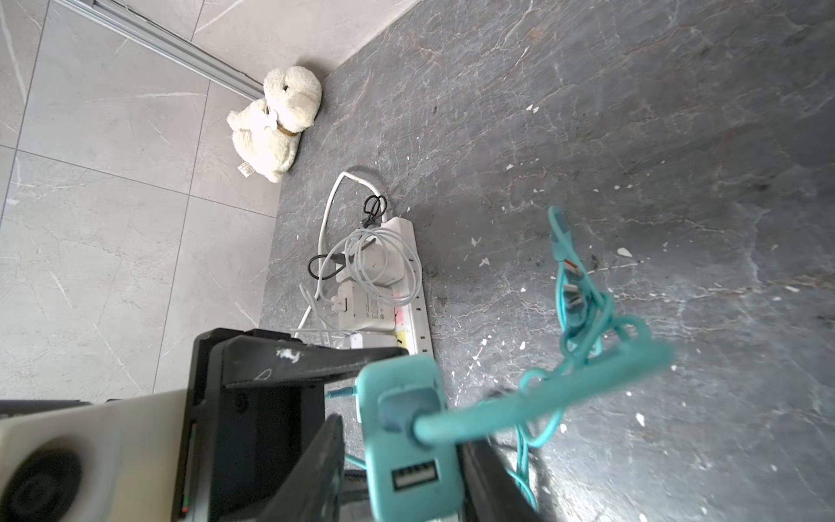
How far past the fingertips, in the pointing direction, is the white power strip? Round it. Tell me briefly. -> Around 0.18 m to go.
In this image, is the blue USB block less than 0.03 m from the tips of the fingers? (yes/no) -> Yes.
The white power strip: left or right of the hand? Tell me briefly. -> Right!
